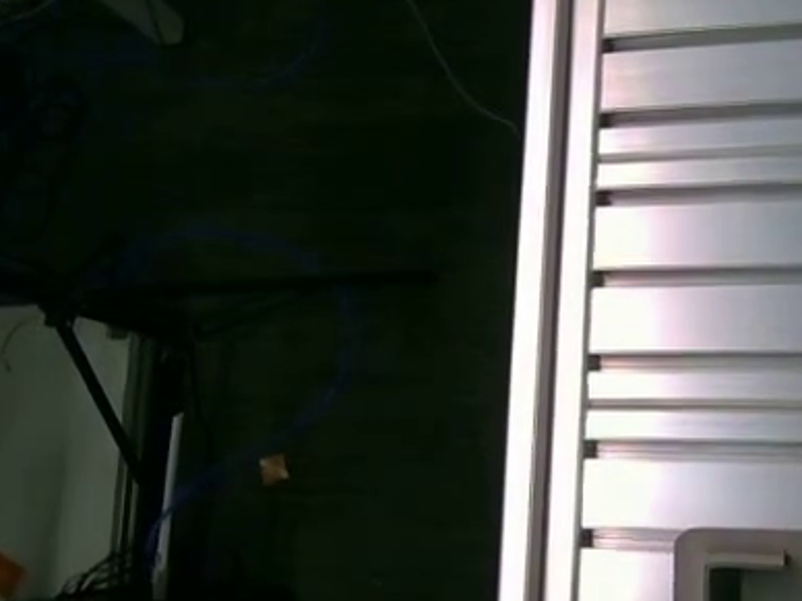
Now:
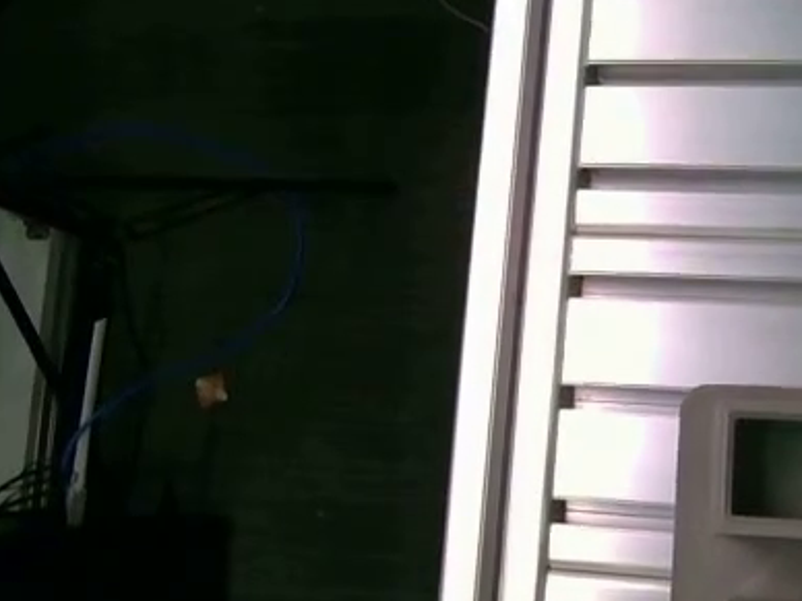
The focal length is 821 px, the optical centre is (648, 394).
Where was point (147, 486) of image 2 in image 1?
[217, 559]
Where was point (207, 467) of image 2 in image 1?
[271, 541]
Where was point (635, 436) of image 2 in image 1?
[644, 567]
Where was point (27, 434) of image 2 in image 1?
[113, 517]
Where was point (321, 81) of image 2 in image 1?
[366, 181]
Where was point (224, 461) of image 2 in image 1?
[286, 534]
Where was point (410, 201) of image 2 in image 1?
[450, 288]
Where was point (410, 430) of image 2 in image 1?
[455, 501]
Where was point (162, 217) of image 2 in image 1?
[226, 311]
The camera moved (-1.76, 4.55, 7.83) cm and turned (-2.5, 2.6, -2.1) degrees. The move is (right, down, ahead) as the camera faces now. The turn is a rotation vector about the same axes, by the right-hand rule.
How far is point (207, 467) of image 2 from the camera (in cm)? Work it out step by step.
Match in image 1: (271, 541)
Lens distortion: small
Corrected for the turn = (271, 541) rotated by (2.5, -2.6, 2.1) degrees = (223, 492)
Disparity in y = 492 − 467 = 25 px
Pixels from centre = 492 − 394 = 98 px
Depth = (focal length × move down − pixels from centre × move ahead) ÷ disparity = (821 × 4.55 − 98 × 7.83) ÷ 25 = (3735.55 − 767.34) ÷ 25 = 2968.21 ÷ 25 = 118.7 cm
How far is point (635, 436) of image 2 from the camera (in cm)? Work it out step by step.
Match in image 1: (644, 567)
Lens distortion: small
Corrected for the turn = (644, 567) rotated by (2.5, -2.6, 2.1) degrees = (601, 529)
Disparity in y = 529 − 436 = 93 px
Pixels from centre = 529 − 394 = 135 px
Depth = (focal length × move down − pixels from centre × move ahead) ÷ disparity = (821 × 4.55 − 135 × 7.83) ÷ 93 = (3735.55 − 1057.05) ÷ 93 = 2678.5 ÷ 93 = 28.8 cm
